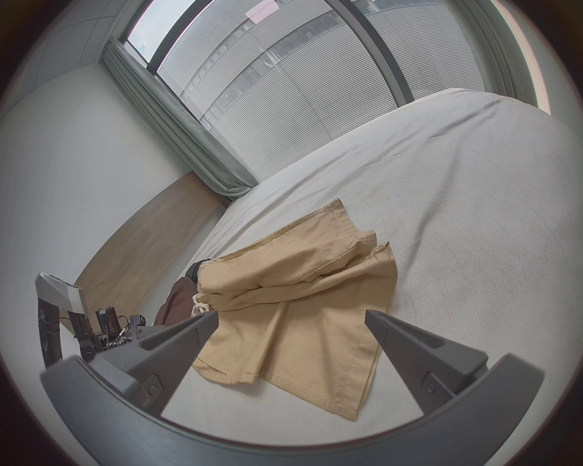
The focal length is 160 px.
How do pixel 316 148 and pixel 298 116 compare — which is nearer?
pixel 298 116

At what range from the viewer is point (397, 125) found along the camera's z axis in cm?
48.3

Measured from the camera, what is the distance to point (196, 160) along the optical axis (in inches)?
43.19

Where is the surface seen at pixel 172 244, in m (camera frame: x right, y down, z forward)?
(-0.788, 0.073, 0.896)

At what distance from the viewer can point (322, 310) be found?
0.634 ft

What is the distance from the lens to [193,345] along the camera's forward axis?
6.1cm

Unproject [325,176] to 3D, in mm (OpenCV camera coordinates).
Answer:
(122, -200, 524)

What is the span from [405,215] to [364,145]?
455 mm

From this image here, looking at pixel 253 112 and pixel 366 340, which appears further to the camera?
pixel 253 112

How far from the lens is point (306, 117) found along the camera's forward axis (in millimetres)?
950

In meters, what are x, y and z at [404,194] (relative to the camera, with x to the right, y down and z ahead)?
(0.210, -0.071, 0.246)

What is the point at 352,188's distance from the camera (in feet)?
1.207

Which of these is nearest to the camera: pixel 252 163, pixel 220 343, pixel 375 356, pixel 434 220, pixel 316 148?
pixel 375 356

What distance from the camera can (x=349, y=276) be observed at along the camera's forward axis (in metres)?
0.171

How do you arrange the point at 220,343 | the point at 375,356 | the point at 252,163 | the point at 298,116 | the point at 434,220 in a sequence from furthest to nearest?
the point at 252,163
the point at 298,116
the point at 220,343
the point at 434,220
the point at 375,356

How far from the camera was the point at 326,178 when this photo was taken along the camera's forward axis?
20.04 inches

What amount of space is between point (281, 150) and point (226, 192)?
0.580 metres

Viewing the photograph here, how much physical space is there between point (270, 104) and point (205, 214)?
972mm

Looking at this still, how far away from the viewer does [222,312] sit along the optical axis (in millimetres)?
333

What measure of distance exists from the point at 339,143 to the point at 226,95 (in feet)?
3.105

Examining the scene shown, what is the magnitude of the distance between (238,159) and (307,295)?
1.349m

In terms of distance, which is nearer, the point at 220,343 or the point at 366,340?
the point at 366,340

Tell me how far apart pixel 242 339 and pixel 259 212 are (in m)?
0.478
